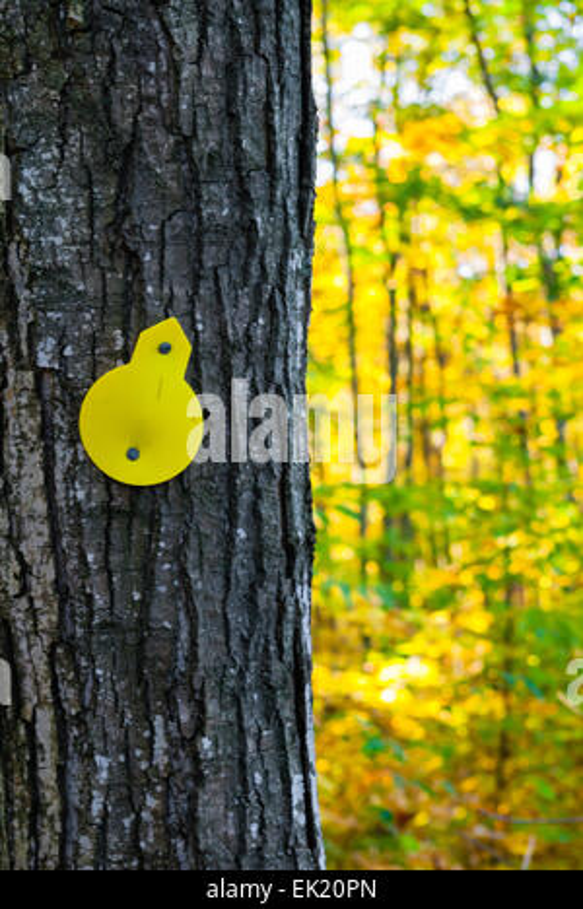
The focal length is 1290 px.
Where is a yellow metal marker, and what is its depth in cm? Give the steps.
Pixel: (144, 412)
Edge pixels: (125, 482), (171, 319)
Apparent size = sqrt((171 - 125)^2 + (482 - 319)^2) = 169 px
Real size ≈ 13.0 cm
Depth = focal length * real size / apparent size = 1290 * 13.0 / 169 = 99.2 cm
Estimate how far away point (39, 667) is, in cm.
97.8
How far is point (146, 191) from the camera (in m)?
0.980
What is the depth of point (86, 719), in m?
0.969
